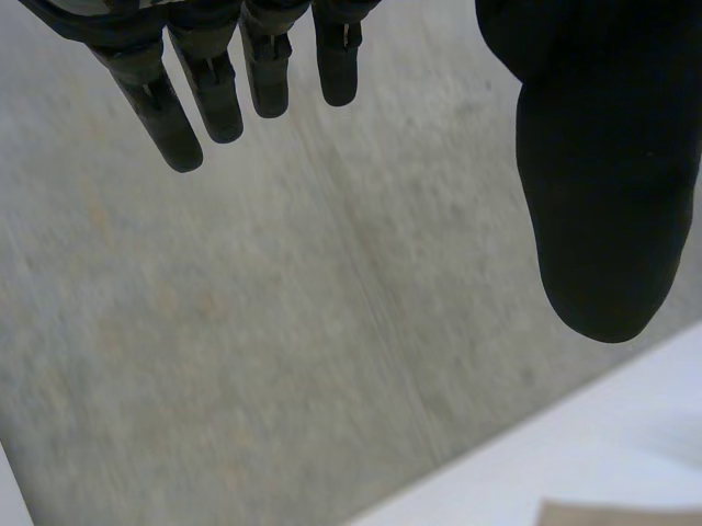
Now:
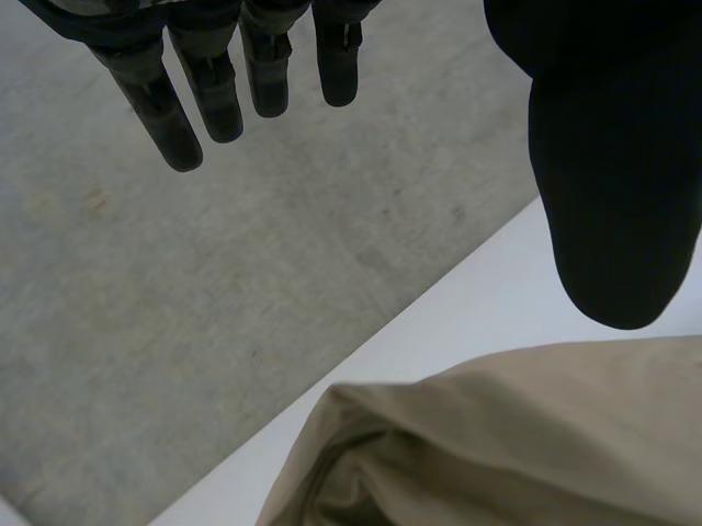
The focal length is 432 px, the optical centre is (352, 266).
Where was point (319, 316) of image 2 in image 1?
[375, 450]
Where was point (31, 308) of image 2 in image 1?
[127, 388]
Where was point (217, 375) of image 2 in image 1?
[268, 487]
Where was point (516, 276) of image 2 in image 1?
[580, 467]
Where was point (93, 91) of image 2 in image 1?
[230, 211]
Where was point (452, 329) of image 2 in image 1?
[507, 506]
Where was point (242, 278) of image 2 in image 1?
[313, 399]
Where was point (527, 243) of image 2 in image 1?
[594, 429]
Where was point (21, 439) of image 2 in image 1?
[83, 510]
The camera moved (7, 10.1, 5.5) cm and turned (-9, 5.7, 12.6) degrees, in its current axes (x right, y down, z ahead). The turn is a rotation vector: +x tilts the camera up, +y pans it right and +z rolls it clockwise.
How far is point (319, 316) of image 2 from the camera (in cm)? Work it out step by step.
Match in image 1: (375, 450)
Lens distortion: small
Corrected for the turn = (375, 450) rotated by (9, -5.7, -12.6) degrees = (362, 370)
Parallax in y = 370 - 316 = 54 px
Pixels from centre = 370 - 266 = 104 px
Depth = (focal length × move down - pixels from centre × move ahead) / parallax = (432 × 10.1 - 104 × 5.5) / 54 = (4363.2 - 572) / 54 = 3791.2 / 54 = 70.2 cm
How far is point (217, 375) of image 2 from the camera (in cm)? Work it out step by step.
Match in image 1: (268, 487)
Lens distortion: small
Corrected for the turn = (268, 487) rotated by (9, -5.7, -12.6) degrees = (271, 427)
Parallax in x = 271 - 217 = 54 px
Pixels from centre = 271 - 352 = -81 px
Depth = (focal length × move right - pixels from centre × move ahead) / parallax = (432 × 7 - (-81) × 5.5) / 54 = (3024 - (-445.5)) / 54 = 3469.5 / 54 = 64.2 cm
